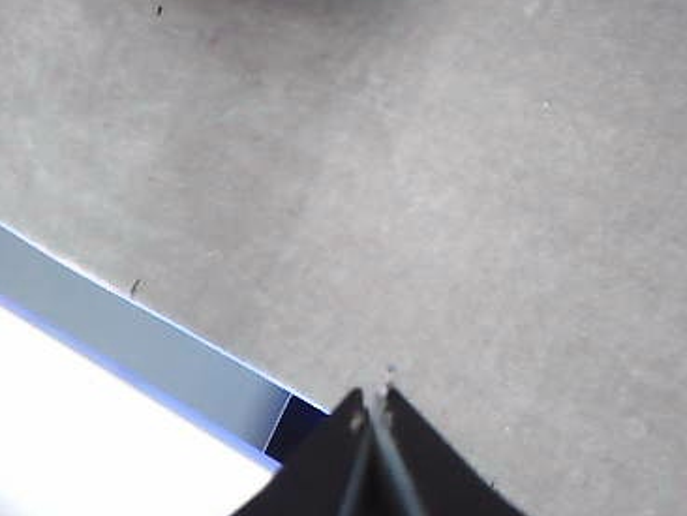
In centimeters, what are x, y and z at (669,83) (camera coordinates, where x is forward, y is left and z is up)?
(36.3, -14.2, 7.6)

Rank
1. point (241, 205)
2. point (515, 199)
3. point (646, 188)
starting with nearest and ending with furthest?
point (646, 188)
point (515, 199)
point (241, 205)

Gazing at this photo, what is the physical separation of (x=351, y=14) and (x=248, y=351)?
18.2 centimetres

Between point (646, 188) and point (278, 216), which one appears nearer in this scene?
point (646, 188)

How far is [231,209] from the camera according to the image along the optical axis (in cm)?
44.8

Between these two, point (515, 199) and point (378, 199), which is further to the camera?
point (378, 199)

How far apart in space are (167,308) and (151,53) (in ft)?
0.49

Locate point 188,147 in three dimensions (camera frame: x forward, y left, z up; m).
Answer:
(0.466, 0.085, 0.061)

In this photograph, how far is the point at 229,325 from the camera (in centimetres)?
43.8

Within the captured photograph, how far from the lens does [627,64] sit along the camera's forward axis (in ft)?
1.22

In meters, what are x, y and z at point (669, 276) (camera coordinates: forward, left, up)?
(0.352, -0.137, -0.008)

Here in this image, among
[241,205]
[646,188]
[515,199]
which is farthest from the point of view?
[241,205]

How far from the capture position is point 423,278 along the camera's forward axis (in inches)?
15.67

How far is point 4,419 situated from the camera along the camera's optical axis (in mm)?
483

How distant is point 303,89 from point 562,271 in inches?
6.55

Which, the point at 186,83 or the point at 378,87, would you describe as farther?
the point at 186,83

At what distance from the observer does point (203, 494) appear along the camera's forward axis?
1.406 feet

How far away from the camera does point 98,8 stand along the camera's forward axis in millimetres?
508

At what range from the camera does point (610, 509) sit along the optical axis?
34.9 cm

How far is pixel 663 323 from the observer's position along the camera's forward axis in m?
0.35

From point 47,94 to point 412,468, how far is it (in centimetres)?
47.0

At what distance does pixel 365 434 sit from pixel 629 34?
0.32 metres

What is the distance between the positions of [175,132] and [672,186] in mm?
263
